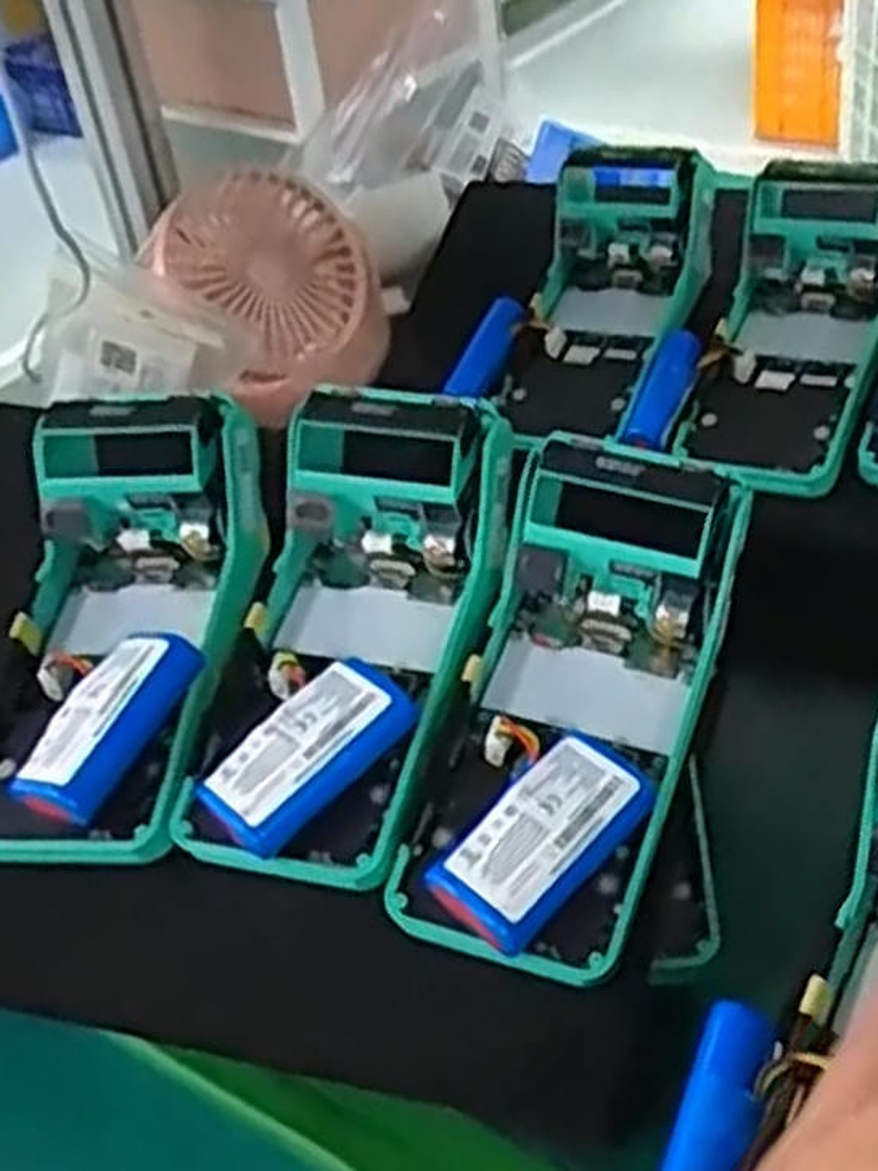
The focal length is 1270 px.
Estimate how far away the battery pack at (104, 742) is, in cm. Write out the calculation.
Edges: (173, 633), (38, 813)
Real size ~ 7.3 cm
Size in pixels = sqrt((173 - 38)**2 + (813 - 633)**2) = 225 px
Depth = focal length * real size / size in pixels = 1270 * 7.3 / 225 = 41.2 cm
